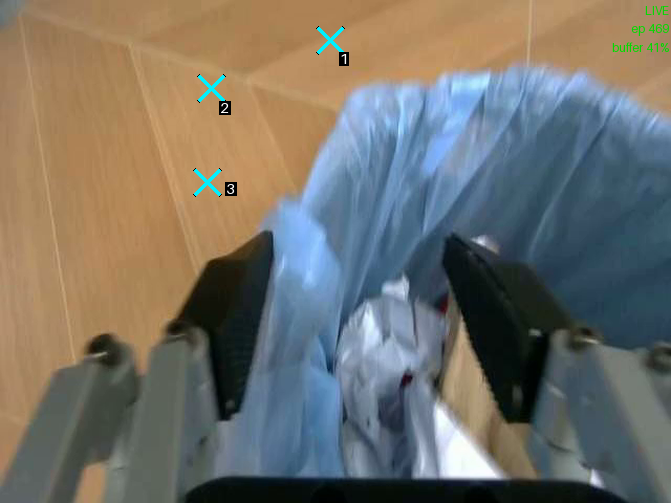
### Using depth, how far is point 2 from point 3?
13 centimeters.

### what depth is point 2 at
52 centimeters.

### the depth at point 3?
46 centimeters.

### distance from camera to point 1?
55 centimeters.

